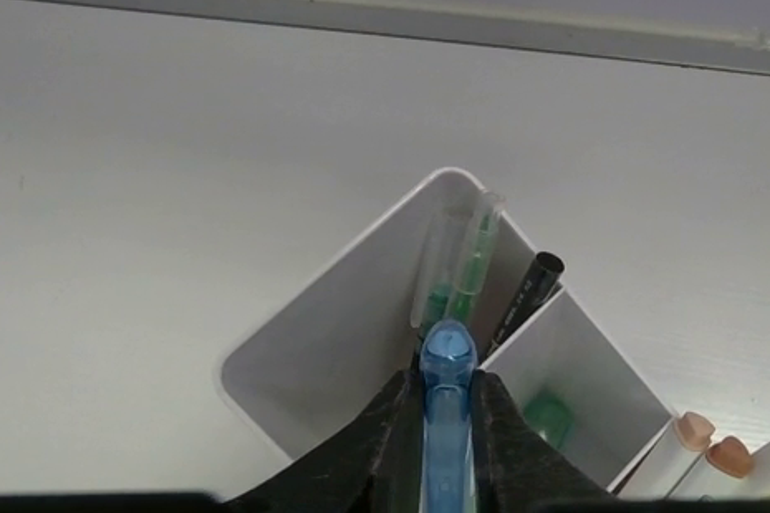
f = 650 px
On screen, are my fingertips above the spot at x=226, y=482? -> yes
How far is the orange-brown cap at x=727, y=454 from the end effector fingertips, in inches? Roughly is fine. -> roughly 4in
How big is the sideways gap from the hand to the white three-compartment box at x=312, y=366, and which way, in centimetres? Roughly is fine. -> 4cm to the left
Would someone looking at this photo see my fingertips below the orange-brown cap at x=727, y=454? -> no
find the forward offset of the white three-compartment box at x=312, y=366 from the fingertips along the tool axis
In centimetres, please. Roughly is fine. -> roughly 3cm
